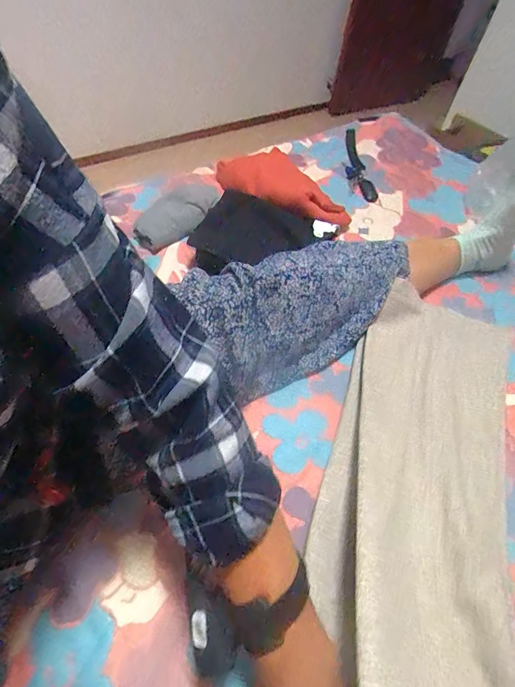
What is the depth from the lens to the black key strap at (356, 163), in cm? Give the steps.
Opposite edges: (346, 130), (372, 203)
Actual span across the view ≈ 17.5 cm
Span in the image = √((372 − 346)² + (203 − 130)²) = 77 px
Focal length ≈ 380 px
Depth = focal length × actual span / span in the image = 380 × 17.5 / 77 = 86.4 cm
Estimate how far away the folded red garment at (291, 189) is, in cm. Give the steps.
Opposite edges: (216, 170), (351, 219)
Actual span across the view ≈ 28.1 cm
Span in the image = √((351 − 216)² + (219 − 170)²) = 144 px
Depth = focal length × actual span / span in the image = 380 × 28.1 / 144 = 74.2 cm
